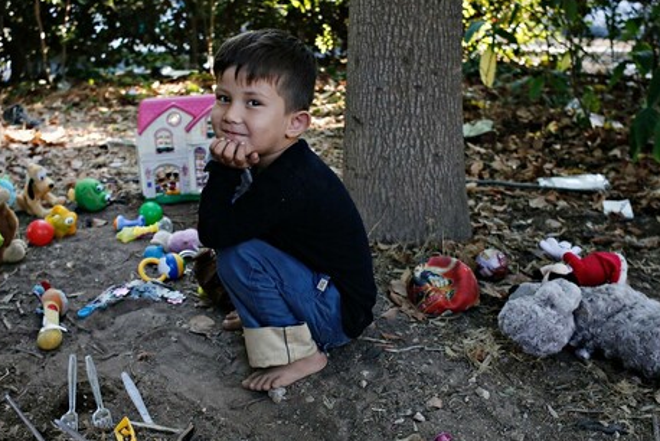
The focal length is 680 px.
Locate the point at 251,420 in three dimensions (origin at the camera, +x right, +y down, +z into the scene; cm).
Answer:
(-26, 66, 224)

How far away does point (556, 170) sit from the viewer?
4798mm

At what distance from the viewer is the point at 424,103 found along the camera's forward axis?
3.14m

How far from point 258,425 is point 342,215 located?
0.74 metres

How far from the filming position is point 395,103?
10.3 ft

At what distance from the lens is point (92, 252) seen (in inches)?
135

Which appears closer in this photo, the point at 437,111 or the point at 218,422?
the point at 218,422

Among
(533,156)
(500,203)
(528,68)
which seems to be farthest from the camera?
(528,68)

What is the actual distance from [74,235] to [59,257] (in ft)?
0.96

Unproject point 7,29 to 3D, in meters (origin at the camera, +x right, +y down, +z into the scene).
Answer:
(-3.45, -2.04, 7.21)

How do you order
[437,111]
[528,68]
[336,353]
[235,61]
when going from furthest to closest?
1. [528,68]
2. [437,111]
3. [336,353]
4. [235,61]

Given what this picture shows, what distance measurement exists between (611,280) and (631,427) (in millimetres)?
775

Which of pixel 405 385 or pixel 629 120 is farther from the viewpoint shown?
pixel 629 120

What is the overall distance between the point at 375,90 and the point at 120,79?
506 cm

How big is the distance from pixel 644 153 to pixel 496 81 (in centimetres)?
216

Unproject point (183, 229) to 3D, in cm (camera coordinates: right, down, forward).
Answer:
(-81, 5, 377)

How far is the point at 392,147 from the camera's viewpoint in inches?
125

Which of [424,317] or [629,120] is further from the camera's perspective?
[629,120]

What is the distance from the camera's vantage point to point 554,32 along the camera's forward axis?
241 inches

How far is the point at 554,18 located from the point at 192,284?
4135 millimetres

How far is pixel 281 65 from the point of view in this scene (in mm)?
2178

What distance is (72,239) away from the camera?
3602mm

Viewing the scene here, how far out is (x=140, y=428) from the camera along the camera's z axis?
217cm
